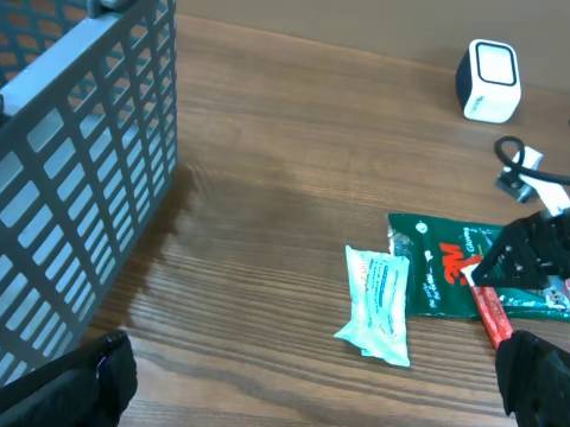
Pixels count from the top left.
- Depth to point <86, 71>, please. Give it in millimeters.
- 241 mm.
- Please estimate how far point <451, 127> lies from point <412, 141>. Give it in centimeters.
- 9.0 cm.
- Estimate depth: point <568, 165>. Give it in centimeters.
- 60.3 cm.
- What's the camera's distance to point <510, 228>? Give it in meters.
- 0.355 m.
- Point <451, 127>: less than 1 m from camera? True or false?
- True.
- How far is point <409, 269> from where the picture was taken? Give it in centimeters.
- 44.4 cm.
